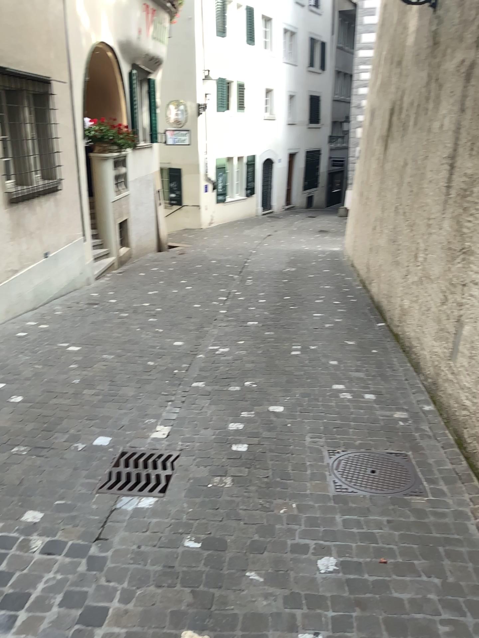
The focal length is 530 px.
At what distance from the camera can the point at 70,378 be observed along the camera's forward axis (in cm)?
437

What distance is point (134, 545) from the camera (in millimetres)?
2363

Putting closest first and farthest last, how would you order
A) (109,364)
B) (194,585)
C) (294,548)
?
(194,585)
(294,548)
(109,364)

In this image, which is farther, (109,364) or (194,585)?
(109,364)

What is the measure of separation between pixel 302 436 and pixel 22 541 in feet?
5.80

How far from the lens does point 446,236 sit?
12.1 ft

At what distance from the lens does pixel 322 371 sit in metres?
4.64

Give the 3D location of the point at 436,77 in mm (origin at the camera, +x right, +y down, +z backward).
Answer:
(1589, -1884, -4254)

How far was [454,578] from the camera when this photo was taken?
2.16 meters

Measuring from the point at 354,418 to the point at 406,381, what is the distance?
2.85ft

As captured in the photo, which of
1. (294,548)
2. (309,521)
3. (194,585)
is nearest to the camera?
(194,585)

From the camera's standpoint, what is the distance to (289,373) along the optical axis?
459cm

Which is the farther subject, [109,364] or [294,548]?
[109,364]

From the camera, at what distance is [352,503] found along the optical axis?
2713 millimetres

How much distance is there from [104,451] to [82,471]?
260 mm

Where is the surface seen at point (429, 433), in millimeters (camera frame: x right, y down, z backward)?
(1243, 794, -3459)

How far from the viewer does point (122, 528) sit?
2.49 metres

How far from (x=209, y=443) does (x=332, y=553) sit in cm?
121

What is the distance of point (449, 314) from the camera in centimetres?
354

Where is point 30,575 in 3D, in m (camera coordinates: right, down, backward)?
(-0.85, 1.07, -2.16)

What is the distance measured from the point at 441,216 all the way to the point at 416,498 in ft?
6.67

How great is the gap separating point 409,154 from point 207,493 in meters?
3.64

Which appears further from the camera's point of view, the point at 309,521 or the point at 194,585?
the point at 309,521
